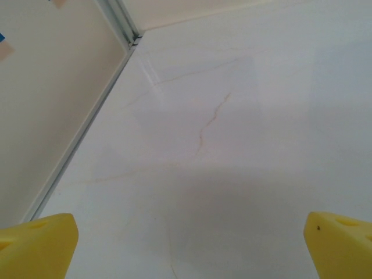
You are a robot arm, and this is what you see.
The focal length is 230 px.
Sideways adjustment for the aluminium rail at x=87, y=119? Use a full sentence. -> The off-center distance of the aluminium rail at x=87, y=119 from the gripper centerline is 18.0 cm to the left.
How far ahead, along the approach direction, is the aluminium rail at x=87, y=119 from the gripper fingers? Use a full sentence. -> To be level with the aluminium rail at x=87, y=119, the gripper must still advance 31.1 cm.
